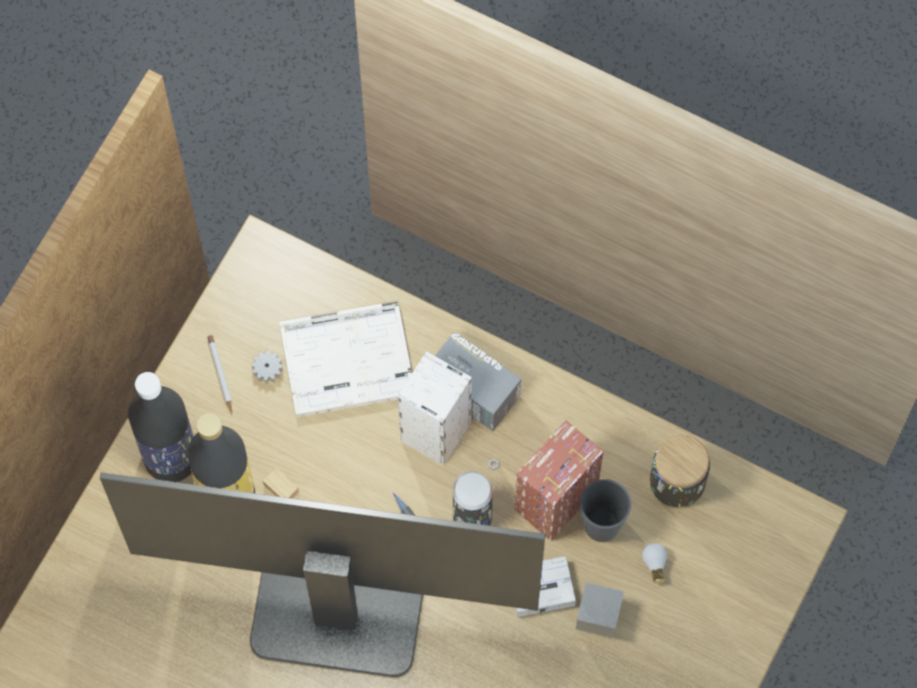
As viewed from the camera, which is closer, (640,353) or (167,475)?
(167,475)

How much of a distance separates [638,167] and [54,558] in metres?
0.996

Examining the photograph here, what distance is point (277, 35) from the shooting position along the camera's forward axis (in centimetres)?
486.7

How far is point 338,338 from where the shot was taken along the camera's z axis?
3911mm

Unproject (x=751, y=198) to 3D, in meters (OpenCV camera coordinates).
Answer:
(0.410, -0.203, 3.936)

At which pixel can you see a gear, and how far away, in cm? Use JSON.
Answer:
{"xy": [267, 367], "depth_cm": 388.0}

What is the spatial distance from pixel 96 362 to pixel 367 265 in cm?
80.6

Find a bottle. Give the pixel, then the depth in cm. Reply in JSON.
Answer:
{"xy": [219, 457], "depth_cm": 361.8}

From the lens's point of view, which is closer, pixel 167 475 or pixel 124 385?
pixel 167 475

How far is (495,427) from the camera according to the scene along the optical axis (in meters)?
3.864

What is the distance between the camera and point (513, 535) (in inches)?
131.00

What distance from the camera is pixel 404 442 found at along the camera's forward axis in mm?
3855

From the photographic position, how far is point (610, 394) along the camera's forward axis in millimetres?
3884

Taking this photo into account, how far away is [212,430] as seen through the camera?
3551mm

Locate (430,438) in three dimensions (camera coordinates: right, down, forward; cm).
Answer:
(-3.8, 12.6, 376.9)

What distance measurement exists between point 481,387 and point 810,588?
3.133 feet

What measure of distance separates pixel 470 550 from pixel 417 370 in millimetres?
362

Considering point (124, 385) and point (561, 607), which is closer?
point (561, 607)

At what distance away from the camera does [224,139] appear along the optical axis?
4.800m
